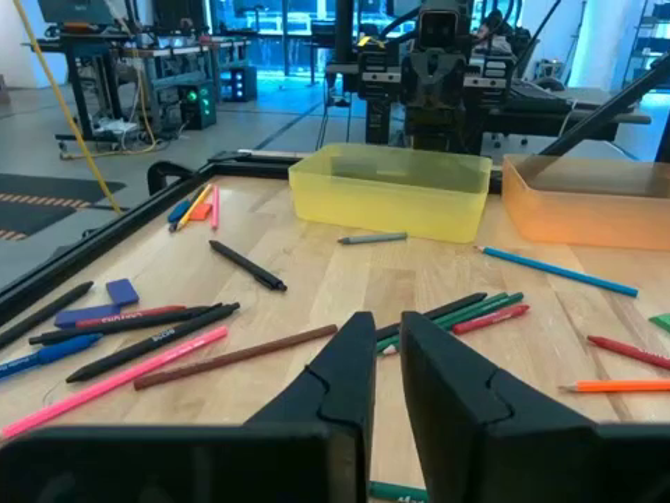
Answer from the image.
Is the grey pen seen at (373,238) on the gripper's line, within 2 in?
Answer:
no
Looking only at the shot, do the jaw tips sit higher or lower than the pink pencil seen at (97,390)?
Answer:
higher
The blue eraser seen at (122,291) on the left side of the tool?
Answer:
yes
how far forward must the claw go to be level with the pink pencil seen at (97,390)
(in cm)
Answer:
16.6 cm
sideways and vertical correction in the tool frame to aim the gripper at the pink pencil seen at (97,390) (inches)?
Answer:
7.3 in to the left, 5.5 in down
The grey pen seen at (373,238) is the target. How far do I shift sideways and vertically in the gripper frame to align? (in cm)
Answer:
2.0 cm to the right, 11.2 cm down
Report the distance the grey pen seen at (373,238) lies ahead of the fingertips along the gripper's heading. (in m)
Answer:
0.430 m
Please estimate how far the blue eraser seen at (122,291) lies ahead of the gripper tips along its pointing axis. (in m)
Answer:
0.292 m
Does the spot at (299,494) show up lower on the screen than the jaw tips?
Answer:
yes
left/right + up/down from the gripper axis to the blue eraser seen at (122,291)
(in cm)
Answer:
22.4 cm to the left, 12.1 cm down
